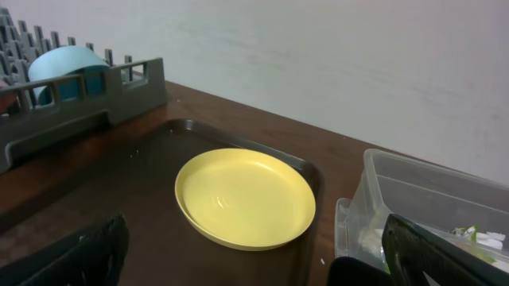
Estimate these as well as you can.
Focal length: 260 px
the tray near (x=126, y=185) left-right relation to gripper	Left
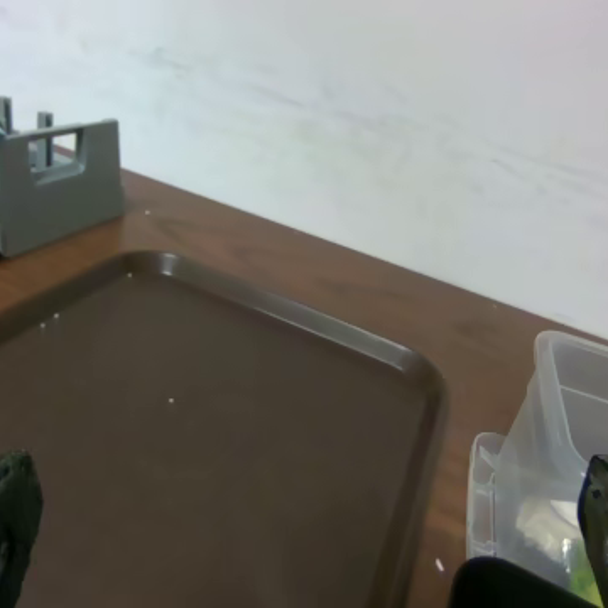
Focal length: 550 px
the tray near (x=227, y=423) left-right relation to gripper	Left
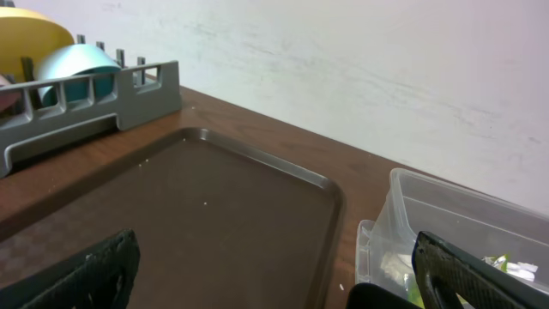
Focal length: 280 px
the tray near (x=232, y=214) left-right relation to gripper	Left
